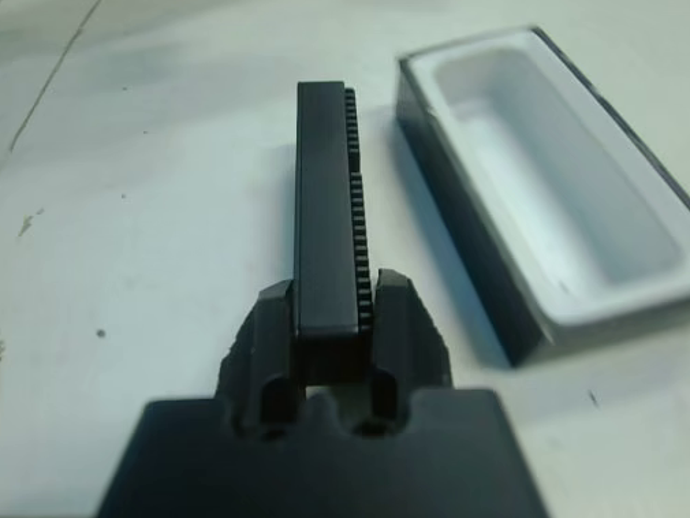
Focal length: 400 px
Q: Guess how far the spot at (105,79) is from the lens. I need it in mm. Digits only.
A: 189
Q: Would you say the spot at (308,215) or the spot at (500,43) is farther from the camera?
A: spot at (500,43)
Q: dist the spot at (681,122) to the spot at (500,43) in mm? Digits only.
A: 70
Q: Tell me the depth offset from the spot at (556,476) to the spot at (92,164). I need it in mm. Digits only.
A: 70
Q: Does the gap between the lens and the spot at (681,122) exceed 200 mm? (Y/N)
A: N
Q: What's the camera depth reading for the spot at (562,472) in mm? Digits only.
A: 88
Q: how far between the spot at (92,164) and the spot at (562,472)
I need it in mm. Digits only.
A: 183
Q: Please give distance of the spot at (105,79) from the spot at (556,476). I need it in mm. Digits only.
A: 227
